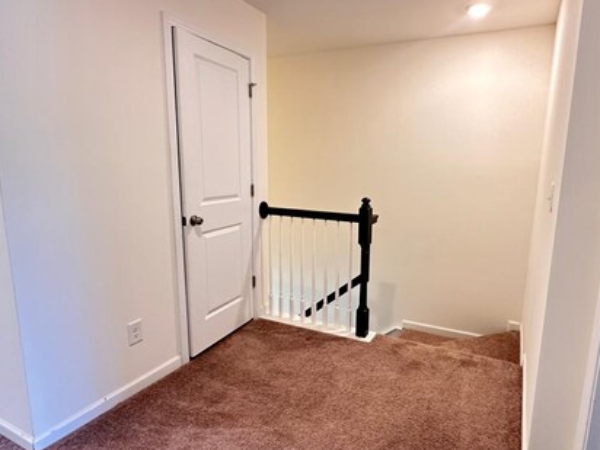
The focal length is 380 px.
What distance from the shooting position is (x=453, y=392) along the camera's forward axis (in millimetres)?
2054

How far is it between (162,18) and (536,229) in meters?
2.60

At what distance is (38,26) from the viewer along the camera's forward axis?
164 centimetres

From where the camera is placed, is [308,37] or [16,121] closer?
[16,121]

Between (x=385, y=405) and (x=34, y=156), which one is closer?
(x=34, y=156)

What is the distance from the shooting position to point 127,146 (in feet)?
6.56

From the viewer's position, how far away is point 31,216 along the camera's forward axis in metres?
1.66

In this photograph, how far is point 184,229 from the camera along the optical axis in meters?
2.35

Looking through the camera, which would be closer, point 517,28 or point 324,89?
point 517,28

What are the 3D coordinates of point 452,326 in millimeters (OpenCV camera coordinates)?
(1456, 967, 3486)

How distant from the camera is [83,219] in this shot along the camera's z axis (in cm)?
184

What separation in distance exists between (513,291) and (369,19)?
2.53 metres

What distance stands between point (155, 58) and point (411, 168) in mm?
2294

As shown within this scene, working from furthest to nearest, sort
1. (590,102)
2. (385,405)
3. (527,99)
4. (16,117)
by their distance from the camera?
(527,99) > (385,405) > (16,117) > (590,102)

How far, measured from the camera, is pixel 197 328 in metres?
2.49

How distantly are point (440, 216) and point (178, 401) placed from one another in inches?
101

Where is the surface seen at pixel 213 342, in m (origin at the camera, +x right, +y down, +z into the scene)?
(-0.56, 0.80, 2.64)

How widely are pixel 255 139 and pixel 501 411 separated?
2.33 m

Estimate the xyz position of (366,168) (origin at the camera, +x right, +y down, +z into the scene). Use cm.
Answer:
(67, -55, 373)

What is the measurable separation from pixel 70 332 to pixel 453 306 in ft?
9.73

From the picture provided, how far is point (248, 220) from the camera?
2902 mm

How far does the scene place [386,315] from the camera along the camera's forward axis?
3849mm

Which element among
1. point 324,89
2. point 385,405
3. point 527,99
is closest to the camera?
point 385,405
